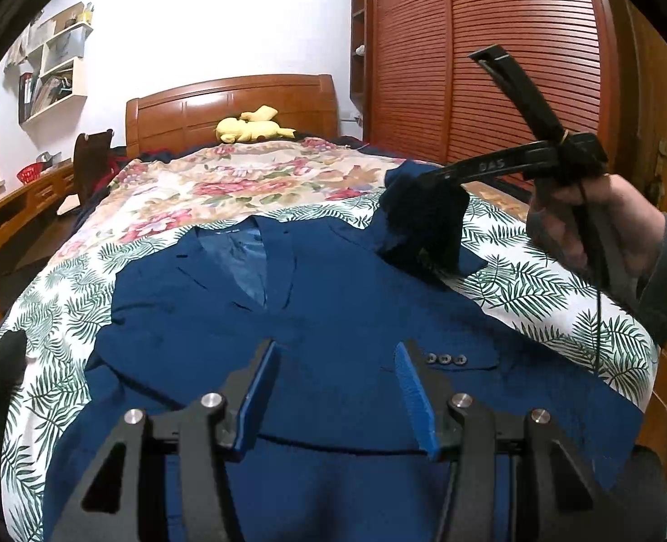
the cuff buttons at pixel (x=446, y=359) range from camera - 24.4 centimetres.
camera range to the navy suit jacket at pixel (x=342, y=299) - 34.5 centimetres.
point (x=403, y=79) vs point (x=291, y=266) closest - Point (x=291, y=266).
